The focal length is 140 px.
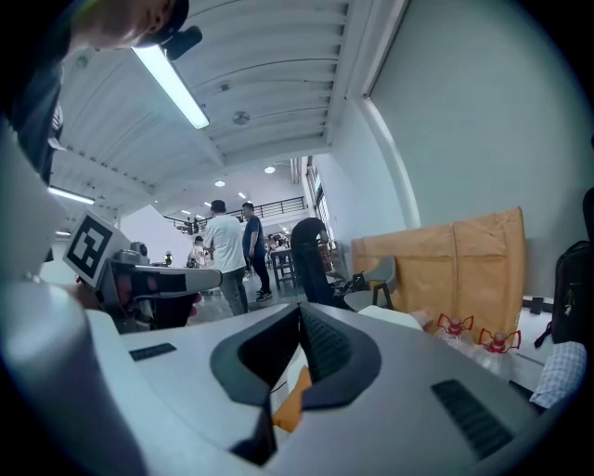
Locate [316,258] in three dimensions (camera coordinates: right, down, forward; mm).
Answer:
(231, 305, 1711)

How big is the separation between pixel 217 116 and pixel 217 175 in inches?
43.23

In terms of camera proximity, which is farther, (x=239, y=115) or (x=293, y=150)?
(x=293, y=150)

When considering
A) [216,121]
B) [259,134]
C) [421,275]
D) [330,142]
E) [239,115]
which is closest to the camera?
[421,275]

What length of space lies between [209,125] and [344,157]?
6.506 feet

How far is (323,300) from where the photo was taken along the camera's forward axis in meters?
1.656

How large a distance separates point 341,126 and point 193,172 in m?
2.653

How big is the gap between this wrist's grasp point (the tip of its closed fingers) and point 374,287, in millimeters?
1159

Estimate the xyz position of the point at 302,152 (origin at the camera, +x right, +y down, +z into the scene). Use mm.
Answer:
(66, -1431, 2263)

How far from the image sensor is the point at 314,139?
87.40 inches

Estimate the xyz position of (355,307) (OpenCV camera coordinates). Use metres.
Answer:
(0.494, 0.636, 1.093)

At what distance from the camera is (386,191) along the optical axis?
1.181 m

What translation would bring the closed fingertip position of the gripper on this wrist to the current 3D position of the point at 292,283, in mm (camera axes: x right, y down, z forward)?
(-103, 917, 2591)

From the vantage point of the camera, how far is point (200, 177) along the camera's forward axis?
215.4cm

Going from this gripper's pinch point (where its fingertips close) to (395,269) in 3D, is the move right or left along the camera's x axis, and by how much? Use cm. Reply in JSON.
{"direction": "right", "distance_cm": 87.7}

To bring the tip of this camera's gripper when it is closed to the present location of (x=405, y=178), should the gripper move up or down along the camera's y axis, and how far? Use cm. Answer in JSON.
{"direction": "up", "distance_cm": 56.3}

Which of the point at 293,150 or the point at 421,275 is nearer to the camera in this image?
the point at 421,275

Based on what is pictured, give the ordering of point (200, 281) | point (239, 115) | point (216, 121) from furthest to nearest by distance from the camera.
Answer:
point (216, 121), point (239, 115), point (200, 281)

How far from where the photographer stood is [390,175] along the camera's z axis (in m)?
1.072

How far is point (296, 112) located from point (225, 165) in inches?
57.22

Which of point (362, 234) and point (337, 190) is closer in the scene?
point (362, 234)

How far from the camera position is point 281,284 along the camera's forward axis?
111.55 inches

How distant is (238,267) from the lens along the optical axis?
154.5cm

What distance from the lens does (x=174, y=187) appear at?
2.139m

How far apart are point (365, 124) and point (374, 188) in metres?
0.702

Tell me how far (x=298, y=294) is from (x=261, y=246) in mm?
1001

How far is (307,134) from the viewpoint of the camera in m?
2.134
